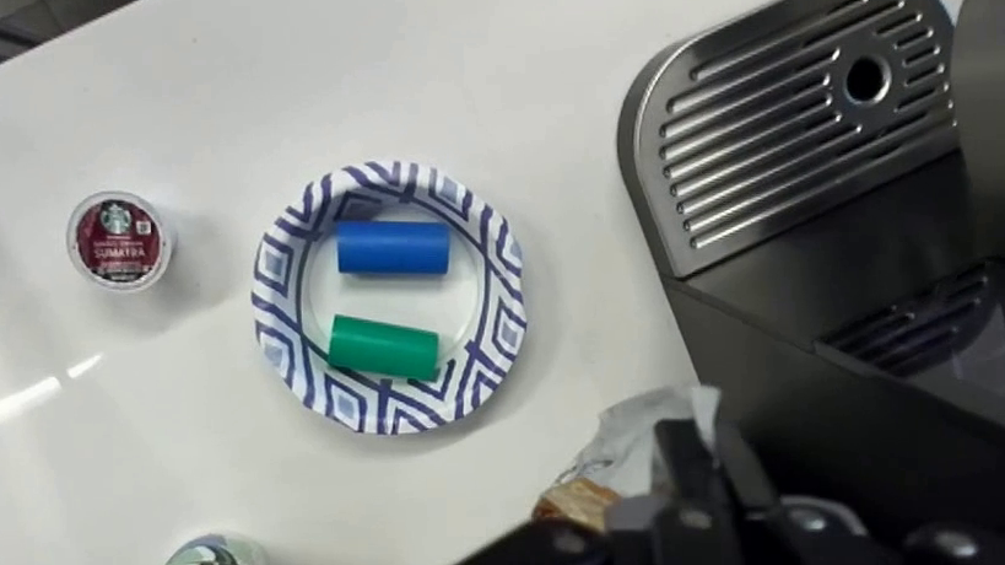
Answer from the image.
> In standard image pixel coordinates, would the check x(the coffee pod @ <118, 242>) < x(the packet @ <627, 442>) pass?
Yes.
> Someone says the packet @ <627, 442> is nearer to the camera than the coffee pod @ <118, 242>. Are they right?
Yes.
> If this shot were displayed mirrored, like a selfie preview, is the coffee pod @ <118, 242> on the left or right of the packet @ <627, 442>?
Right.
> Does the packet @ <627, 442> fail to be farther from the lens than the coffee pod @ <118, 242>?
Yes.
